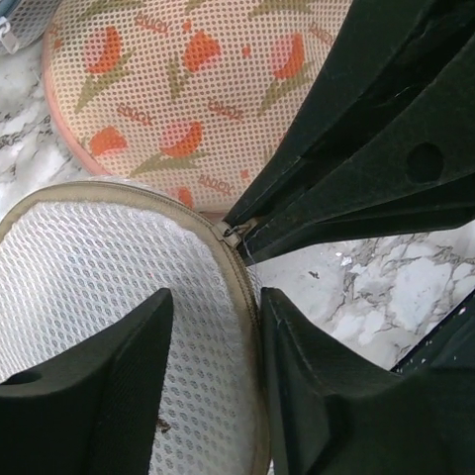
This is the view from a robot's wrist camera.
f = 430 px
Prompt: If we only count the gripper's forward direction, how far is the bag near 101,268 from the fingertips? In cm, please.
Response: 1.0 centimeters

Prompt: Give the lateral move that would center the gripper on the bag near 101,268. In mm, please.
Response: left by 41 millimeters

